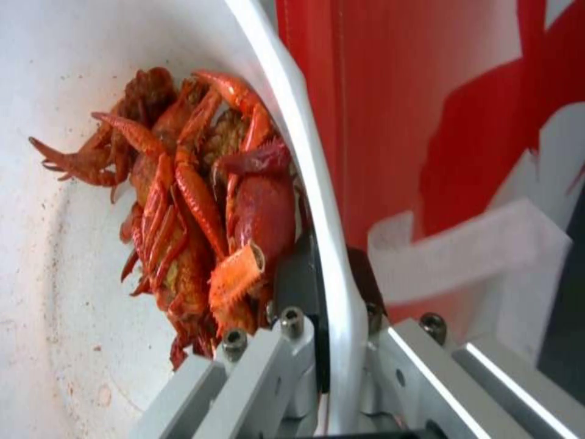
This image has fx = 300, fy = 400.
Prompt: Which is nearer in depth, the spot at (x=82, y=228) or the spot at (x=566, y=354)?
Response: the spot at (x=82, y=228)

Prompt: How far does the spot at (x=241, y=216) sit from the spot at (x=283, y=176) (cm)?
Response: about 2 cm

Prompt: How far off is the spot at (x=262, y=136) from whoever took this picture (cm)?
Response: about 13 cm

Prompt: In this picture, how far from the camera is the spot at (x=237, y=86) (cm)?
Response: about 14 cm

Prompt: What's the camera depth reading for the spot at (x=241, y=216) (cm)?
Response: about 12 cm

Prompt: how far apart the spot at (x=566, y=354) and the spot at (x=82, y=228)
Measure in cm.
Response: about 46 cm

